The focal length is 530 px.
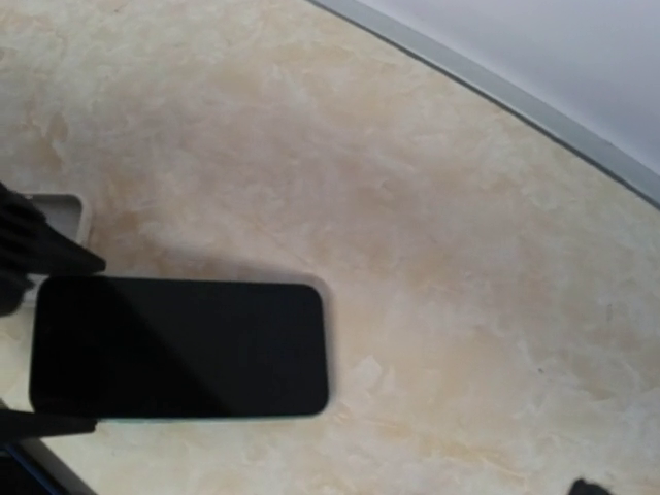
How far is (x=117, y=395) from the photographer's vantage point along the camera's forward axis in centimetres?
23.9

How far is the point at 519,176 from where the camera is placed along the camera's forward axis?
32.4cm

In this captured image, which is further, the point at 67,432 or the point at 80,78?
the point at 80,78

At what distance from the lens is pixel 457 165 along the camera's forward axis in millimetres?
327

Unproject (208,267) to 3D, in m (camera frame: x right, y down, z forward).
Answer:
(-0.066, 0.011, 0.298)

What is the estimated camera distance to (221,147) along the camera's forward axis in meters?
0.330

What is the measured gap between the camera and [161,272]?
0.296 meters

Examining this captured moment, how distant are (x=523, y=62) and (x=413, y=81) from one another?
8.5cm

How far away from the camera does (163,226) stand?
0.308 metres

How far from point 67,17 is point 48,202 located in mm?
179

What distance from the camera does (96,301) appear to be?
256 millimetres

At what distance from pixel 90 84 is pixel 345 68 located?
7.30 inches

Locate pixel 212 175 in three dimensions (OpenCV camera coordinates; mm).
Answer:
(-70, -45, 322)

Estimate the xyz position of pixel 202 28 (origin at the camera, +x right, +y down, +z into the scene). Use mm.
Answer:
(-92, -166, 375)

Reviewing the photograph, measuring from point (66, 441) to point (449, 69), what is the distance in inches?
13.69

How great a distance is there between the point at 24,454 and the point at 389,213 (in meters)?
0.245

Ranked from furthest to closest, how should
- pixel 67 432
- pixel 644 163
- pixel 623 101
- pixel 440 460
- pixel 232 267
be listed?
pixel 644 163 → pixel 623 101 → pixel 232 267 → pixel 440 460 → pixel 67 432

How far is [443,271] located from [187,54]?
23.8 cm

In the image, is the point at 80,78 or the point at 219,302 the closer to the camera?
the point at 219,302

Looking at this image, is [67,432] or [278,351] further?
[278,351]

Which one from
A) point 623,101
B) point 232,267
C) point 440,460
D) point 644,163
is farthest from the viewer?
point 644,163

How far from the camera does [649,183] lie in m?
0.339

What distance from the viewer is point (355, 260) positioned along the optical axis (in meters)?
0.300
